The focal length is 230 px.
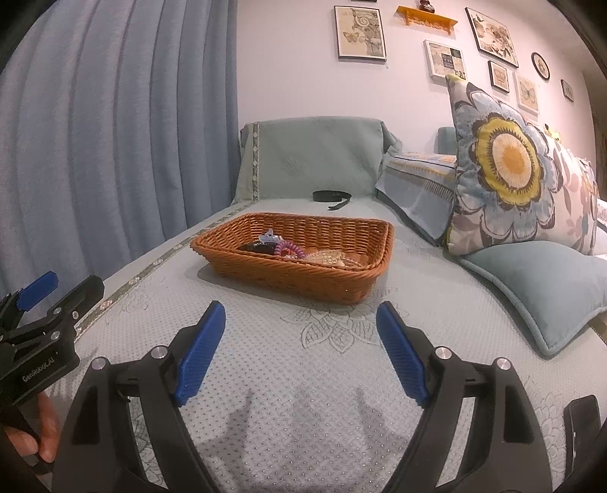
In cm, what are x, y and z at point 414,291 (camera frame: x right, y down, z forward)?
(15.8, 6.4, 30.1)

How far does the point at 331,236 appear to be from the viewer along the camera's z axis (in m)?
0.41

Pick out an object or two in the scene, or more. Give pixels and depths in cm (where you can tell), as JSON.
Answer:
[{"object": "black strap", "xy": [331, 197], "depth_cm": 105.9}, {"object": "plain blue-green cushion", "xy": [539, 284]}, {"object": "pale green sofa seat", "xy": [304, 379], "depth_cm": 17.7}, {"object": "large flower-patterned cushion", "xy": [508, 167]}, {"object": "silvery clip", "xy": [268, 238], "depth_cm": 33.4}, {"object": "purple coiled band", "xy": [291, 247]}]

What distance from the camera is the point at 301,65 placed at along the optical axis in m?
1.11

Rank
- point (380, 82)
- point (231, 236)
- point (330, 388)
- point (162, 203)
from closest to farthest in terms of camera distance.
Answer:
point (330, 388), point (231, 236), point (162, 203), point (380, 82)

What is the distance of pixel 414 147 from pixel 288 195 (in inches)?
32.76

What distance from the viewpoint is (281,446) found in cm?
11.8

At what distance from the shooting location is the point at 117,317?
0.25 meters

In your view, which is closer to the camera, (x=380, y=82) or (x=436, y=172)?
(x=436, y=172)

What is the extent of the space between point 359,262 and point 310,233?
0.11 meters

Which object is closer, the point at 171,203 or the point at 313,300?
the point at 313,300

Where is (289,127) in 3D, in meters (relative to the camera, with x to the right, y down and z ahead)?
(-0.072, -0.640, 1.140)

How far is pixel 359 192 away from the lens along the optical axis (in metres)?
1.14

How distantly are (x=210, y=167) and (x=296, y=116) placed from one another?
1.975 feet

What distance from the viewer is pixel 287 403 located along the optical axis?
155mm

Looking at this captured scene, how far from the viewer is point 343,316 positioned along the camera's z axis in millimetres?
260

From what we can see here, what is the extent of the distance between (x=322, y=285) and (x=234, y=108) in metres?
1.35

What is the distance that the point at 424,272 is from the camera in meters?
0.35
